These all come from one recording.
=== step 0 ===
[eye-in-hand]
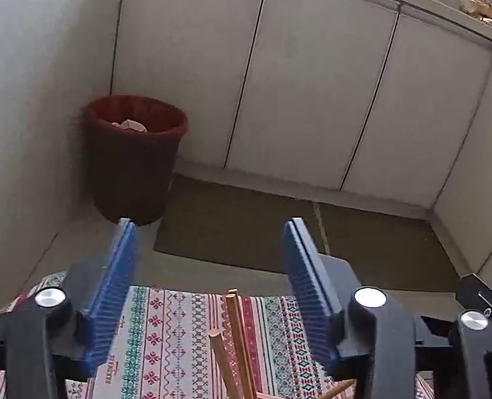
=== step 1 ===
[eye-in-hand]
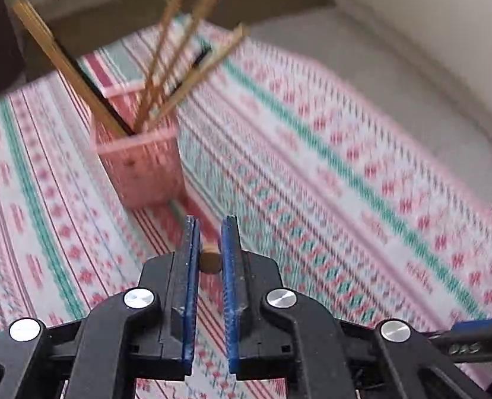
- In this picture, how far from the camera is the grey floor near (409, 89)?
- 86.0 centimeters
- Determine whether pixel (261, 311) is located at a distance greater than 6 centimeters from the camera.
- yes
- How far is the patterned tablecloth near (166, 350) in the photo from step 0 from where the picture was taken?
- 42.7 centimeters
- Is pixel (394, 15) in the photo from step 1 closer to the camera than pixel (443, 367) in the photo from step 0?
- no
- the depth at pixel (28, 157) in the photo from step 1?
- 39.1 centimeters
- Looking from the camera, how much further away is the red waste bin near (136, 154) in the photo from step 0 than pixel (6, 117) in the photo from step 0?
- 34.5 centimeters
